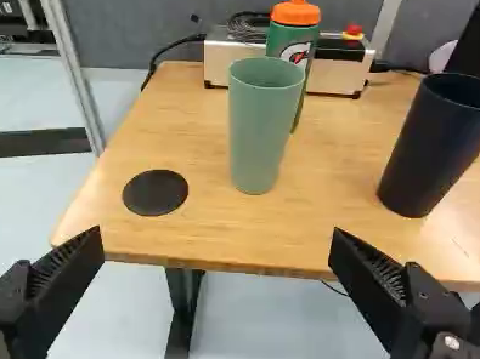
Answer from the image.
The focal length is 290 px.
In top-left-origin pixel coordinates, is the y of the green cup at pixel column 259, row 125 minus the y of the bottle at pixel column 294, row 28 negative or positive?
positive
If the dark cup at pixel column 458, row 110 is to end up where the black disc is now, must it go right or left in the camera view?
left
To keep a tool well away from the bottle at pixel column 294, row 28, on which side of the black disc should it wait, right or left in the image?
left
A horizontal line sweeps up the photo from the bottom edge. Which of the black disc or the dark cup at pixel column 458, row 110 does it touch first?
the black disc
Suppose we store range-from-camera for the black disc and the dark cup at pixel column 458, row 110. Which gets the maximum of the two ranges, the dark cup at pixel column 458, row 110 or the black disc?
the black disc
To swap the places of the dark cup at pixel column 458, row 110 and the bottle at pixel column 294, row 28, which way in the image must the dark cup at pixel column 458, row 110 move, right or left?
left
